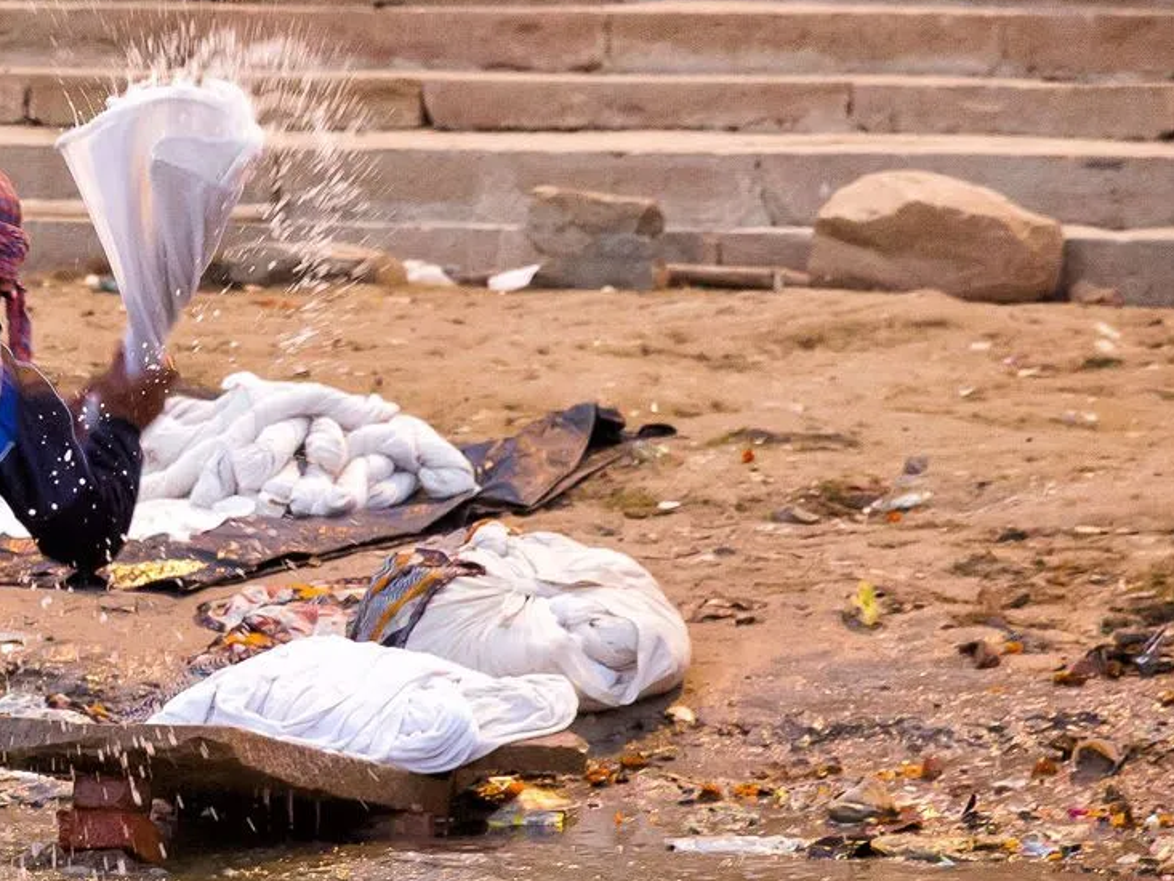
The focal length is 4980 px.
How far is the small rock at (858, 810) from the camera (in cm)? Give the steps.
Edge pixels: (826, 808), (898, 817)
Real size ~ 17.9 cm
Size in the image = sqrt((898 - 826)**2 + (817 - 808)**2) = 73 px
Distance from the camera = focal length * real size / size in the image = 4980 * 17.9 / 73 = 1221.1 cm
